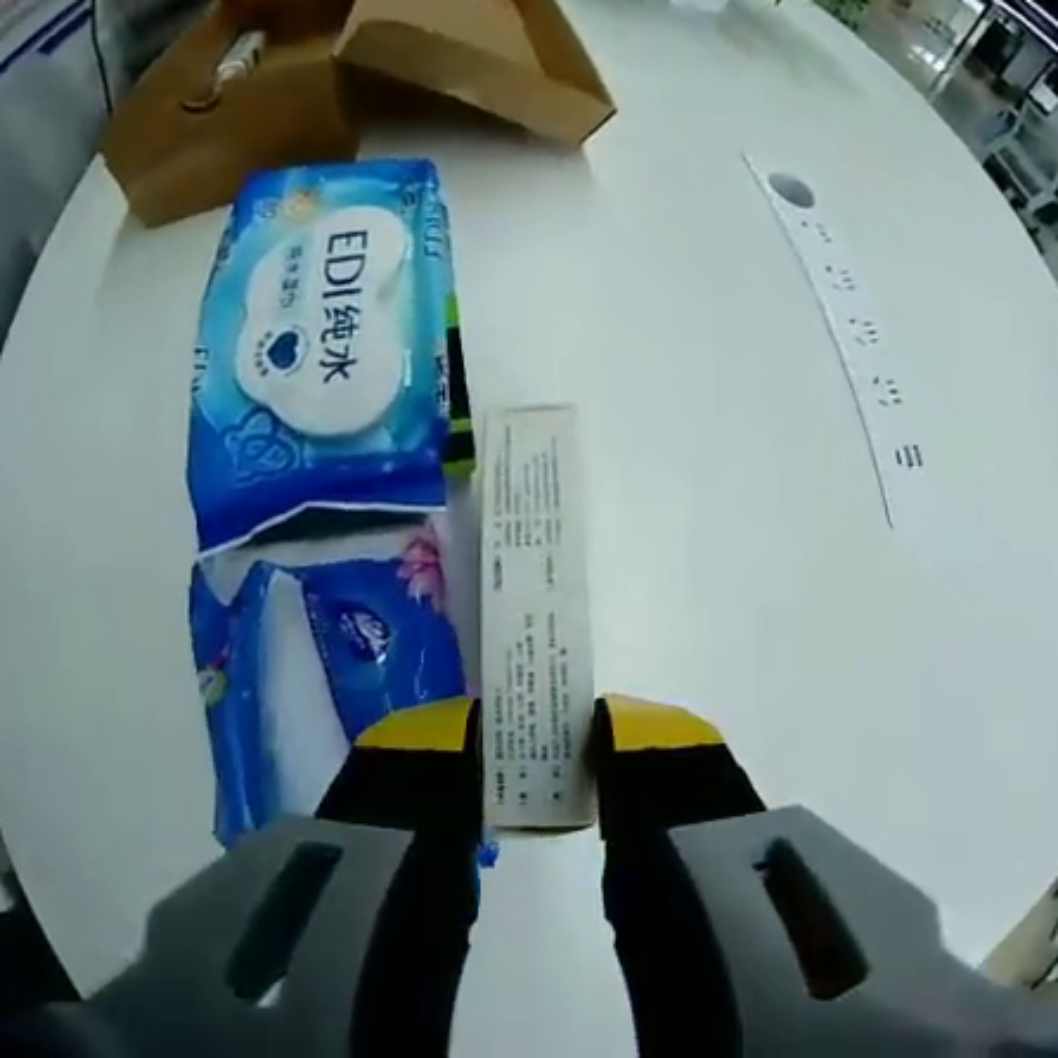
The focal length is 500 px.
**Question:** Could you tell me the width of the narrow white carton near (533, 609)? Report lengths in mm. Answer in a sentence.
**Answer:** The true width of the narrow white carton near (533, 609) is 27 millimeters.

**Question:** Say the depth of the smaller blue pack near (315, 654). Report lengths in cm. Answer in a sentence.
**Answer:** Seen from the camera, the smaller blue pack near (315, 654) lies at a depth of 12.4 centimeters.

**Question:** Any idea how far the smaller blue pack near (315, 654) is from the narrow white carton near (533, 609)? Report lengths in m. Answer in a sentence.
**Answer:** As the crow flies, the smaller blue pack near (315, 654) to the narrow white carton near (533, 609) is 0.063 meters.

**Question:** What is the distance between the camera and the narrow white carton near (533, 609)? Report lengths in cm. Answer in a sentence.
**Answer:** The narrow white carton near (533, 609) lies at roughly 12.6 centimeters from the camera.

